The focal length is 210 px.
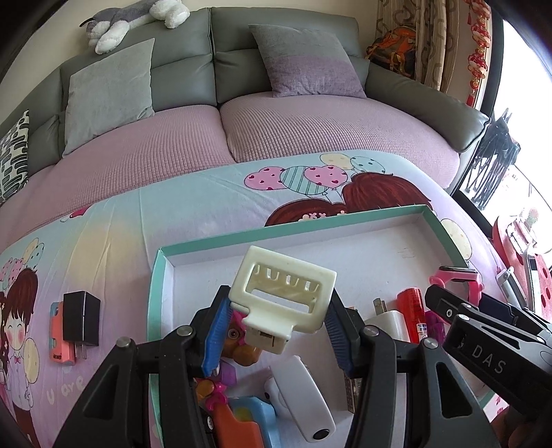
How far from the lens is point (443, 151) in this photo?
1.603 feet

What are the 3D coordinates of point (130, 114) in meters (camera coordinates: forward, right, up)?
(0.487, -0.475, 0.403)

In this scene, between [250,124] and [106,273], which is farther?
[250,124]

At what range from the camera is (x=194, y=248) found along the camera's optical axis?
0.17 metres

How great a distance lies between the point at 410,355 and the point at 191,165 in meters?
0.39

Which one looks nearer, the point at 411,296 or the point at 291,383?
the point at 291,383

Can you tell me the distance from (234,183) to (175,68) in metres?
0.73

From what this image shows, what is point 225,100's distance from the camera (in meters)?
0.70

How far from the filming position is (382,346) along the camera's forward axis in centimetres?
6.3

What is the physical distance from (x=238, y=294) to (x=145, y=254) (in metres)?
0.15

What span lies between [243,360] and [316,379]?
5.8 cm

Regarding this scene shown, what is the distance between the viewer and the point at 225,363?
114 millimetres

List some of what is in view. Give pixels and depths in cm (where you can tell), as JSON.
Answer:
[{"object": "black charger", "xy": [81, 319]}, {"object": "teal-rimmed white tray", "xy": [162, 262], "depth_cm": 16.3}, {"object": "cream plastic hair clip", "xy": [283, 296], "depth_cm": 11.6}, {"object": "orange case", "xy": [56, 334]}, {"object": "sofa", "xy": [276, 113], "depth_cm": 46.0}]

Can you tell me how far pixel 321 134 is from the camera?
0.40m

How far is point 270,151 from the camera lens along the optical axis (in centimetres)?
38.2

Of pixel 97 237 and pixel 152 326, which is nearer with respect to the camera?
pixel 152 326

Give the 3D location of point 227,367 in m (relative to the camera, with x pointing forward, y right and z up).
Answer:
(0.114, -0.030, -0.083)

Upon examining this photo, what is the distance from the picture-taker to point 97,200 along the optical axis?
288 millimetres
